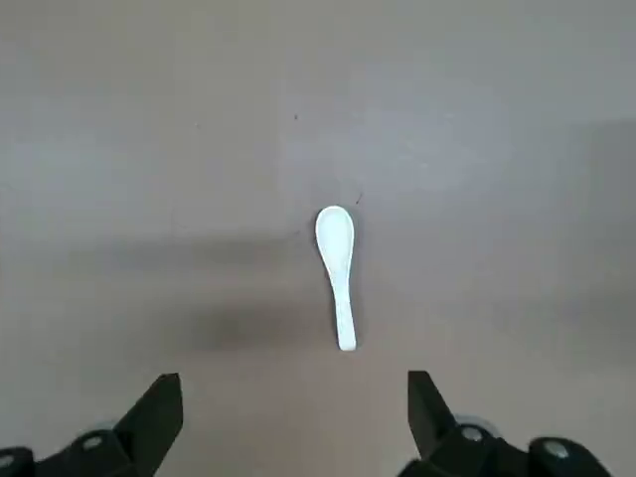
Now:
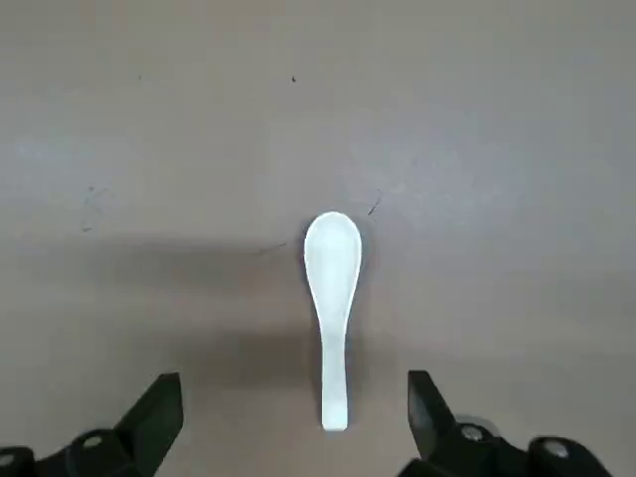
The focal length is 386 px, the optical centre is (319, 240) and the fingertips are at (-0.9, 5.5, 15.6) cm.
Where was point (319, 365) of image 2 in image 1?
[333, 307]
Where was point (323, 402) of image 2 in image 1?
[338, 330]
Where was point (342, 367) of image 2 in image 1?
[348, 305]
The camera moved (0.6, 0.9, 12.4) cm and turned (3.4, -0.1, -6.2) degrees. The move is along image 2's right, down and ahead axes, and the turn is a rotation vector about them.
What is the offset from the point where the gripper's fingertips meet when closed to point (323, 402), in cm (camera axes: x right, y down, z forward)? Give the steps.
Same point in image 1: (338, 330)
Lens distortion: small
Corrected for the turn = (338, 330) rotated by (-3.4, 0.1, 6.2) degrees = (328, 356)
Disparity in y = 356 - 402 = -46 px
Pixels from centre = 356 - 240 = 116 px
Depth = (focal length * move down - pixels from centre * move ahead) / disparity = (386 * 0.9 - 116 * 12.4) / (-46) = (347.4 - 1438.4) / (-46) = -1091 / (-46) = 23.7 cm
Right of the camera ≈ 0.3 cm
Down from the camera ≈ 10.1 cm
Offset = (right, down, depth) - fingertips = (0.3, 10.1, 23.7) - (-0.9, 5.5, 15.6) = (1.2, 4.6, 8.1) cm
Between the fingers? no
